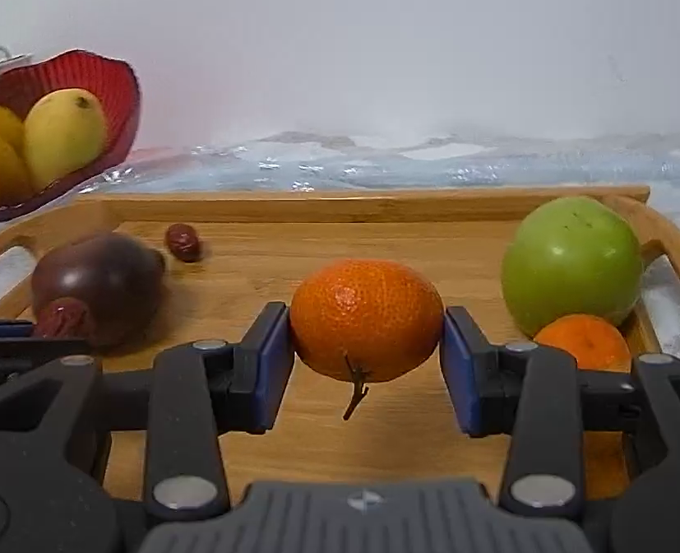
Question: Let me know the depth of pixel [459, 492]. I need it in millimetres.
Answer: 61 mm

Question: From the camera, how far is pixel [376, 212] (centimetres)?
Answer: 36.6 cm

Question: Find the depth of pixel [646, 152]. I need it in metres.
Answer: 0.466 m

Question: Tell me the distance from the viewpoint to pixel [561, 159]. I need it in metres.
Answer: 0.490 m

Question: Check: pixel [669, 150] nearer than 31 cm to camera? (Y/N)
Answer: N

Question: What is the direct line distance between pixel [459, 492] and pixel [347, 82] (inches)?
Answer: 25.1 in

